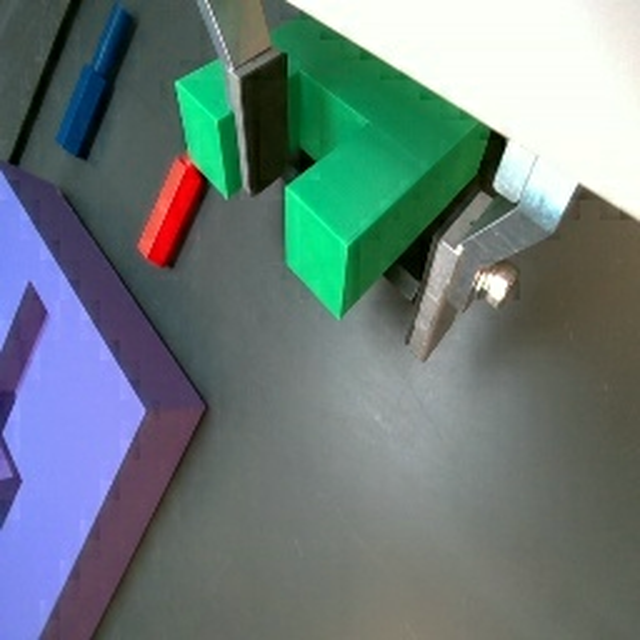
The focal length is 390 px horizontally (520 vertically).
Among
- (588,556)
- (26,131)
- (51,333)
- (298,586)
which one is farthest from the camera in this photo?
(26,131)

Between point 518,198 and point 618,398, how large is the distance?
12.1 cm

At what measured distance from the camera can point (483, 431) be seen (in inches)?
7.45

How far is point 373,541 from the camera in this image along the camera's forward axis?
20.7 centimetres

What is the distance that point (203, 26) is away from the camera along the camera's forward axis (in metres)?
0.293

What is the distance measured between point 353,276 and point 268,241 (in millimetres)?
123

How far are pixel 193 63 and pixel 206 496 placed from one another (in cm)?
23.6

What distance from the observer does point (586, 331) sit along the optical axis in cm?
17.5

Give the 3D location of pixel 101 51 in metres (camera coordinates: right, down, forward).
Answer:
(-0.173, -0.167, 0.317)

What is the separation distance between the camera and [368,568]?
8.16 inches

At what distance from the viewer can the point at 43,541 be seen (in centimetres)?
24.0

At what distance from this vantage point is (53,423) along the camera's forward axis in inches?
9.65

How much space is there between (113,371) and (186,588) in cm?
11.9

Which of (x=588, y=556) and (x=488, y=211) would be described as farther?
(x=588, y=556)

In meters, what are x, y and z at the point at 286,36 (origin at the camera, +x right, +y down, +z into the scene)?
(-0.013, -0.104, 0.188)

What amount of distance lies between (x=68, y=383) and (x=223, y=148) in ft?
0.529

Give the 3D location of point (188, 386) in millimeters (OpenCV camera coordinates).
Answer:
(-82, 32, 259)

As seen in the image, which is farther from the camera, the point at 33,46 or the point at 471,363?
the point at 33,46

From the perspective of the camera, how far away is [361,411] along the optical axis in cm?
21.6

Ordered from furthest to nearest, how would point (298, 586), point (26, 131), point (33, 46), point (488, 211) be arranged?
point (26, 131) → point (33, 46) → point (298, 586) → point (488, 211)

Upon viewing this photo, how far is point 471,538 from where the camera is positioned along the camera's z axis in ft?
0.616

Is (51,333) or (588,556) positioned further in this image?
(51,333)

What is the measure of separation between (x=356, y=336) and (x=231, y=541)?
0.412 ft
